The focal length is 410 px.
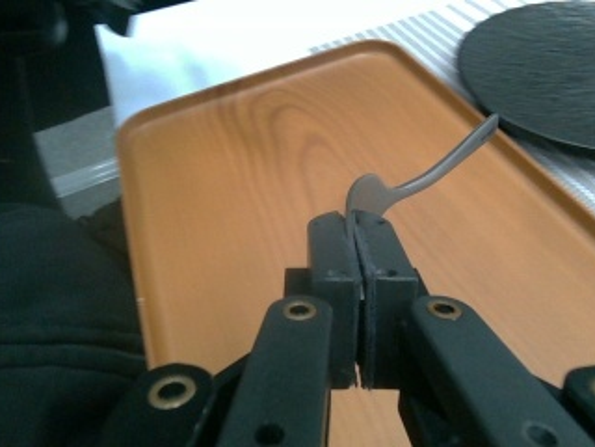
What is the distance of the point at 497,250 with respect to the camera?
0.237 m

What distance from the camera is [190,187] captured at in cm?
30.3

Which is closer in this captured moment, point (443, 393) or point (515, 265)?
point (443, 393)

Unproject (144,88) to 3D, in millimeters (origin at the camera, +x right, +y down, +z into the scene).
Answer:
(-149, -132, 397)

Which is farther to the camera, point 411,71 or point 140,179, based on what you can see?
point 411,71

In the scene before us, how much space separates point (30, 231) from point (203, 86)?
0.195 meters

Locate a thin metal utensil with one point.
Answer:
(437,168)

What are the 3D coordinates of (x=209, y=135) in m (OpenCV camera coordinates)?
(-0.073, -0.073, 0.338)

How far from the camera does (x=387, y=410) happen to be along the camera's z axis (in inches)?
7.55

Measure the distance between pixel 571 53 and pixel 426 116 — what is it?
0.146m

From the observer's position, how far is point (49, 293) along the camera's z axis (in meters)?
0.257

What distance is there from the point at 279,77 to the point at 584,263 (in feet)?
0.928

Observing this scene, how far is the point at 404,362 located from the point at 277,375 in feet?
0.105

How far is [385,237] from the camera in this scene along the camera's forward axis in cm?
9.8

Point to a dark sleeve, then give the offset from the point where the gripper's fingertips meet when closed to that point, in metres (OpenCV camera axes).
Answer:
(12, 308), offset (-0.175, 0.042, 0.123)

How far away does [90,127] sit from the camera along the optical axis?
1.452 metres

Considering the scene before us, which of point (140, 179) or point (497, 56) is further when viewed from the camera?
point (497, 56)

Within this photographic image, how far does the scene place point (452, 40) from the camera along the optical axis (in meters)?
0.387

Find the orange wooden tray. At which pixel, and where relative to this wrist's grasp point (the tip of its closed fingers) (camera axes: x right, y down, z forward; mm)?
[224,168], offset (-68, -48, 199)

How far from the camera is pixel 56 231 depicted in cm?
30.6
